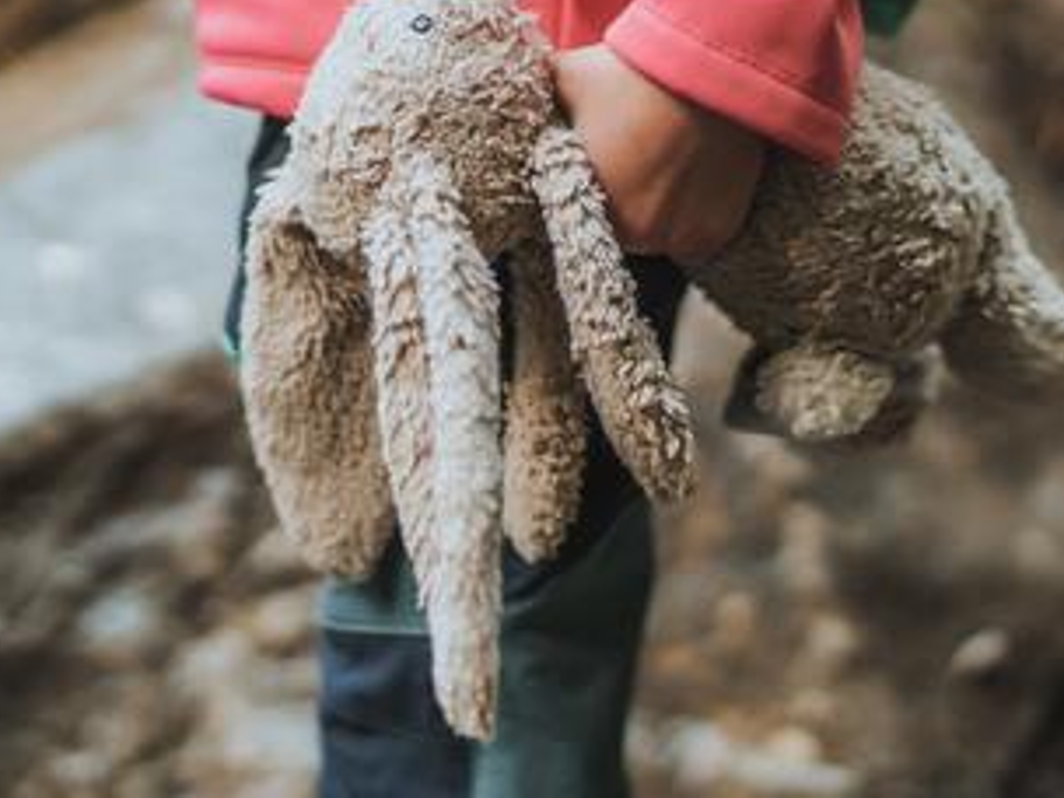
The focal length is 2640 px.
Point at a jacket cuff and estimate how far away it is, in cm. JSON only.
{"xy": [726, 85], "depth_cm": 83.0}
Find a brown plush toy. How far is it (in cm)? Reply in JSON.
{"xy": [530, 194], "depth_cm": 84.1}
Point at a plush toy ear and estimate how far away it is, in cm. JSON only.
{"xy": [449, 428], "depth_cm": 80.6}
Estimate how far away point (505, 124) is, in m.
0.833
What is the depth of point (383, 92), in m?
0.831
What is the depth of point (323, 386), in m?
0.917
